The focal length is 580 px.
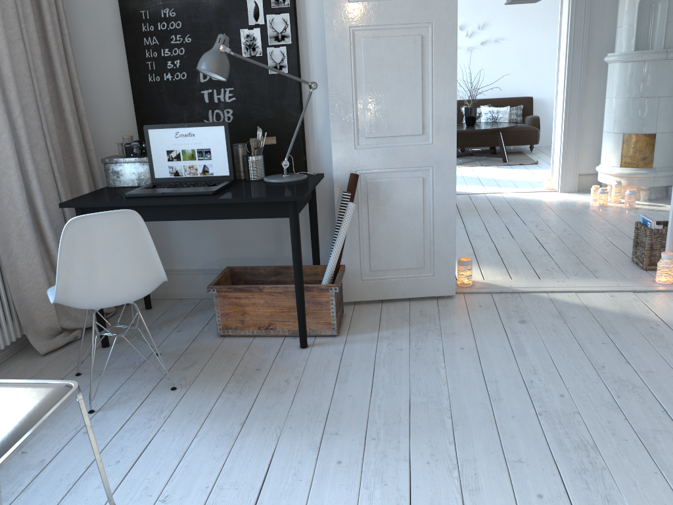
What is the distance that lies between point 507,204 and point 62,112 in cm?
409

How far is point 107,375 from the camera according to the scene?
8.78 feet

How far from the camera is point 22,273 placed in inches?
110

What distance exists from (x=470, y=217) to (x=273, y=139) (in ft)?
8.73

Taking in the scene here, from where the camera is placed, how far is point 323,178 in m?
3.32

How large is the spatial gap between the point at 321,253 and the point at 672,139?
3793 mm

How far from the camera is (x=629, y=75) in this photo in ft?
17.2

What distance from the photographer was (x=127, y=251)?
2.25 metres

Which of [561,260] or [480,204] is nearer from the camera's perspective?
[561,260]

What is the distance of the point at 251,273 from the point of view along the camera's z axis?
321 cm

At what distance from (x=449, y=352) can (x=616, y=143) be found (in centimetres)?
380

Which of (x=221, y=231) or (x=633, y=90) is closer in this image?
(x=221, y=231)

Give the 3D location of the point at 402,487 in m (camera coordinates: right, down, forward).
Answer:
(0.21, 0.71, 1.83)

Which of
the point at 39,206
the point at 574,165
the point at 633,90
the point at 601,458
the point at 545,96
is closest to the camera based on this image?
the point at 601,458

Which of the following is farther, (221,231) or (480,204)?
(480,204)

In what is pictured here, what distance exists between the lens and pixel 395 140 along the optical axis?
122 inches

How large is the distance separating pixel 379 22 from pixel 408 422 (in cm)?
194

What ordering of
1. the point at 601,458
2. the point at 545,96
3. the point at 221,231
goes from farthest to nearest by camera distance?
the point at 545,96
the point at 221,231
the point at 601,458

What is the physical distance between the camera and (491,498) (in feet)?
5.81

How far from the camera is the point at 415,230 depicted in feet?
10.6

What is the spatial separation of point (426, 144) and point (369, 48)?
58cm

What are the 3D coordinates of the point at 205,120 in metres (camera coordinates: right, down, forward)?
(-0.73, -0.80, 3.24)

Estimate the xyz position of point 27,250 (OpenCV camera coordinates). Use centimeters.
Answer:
(-148, -6, 279)
